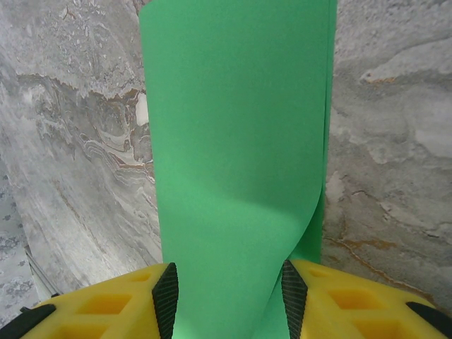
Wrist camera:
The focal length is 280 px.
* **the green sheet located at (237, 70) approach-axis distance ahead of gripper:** 4 centimeters
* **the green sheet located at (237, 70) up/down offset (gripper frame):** 6 centimeters up
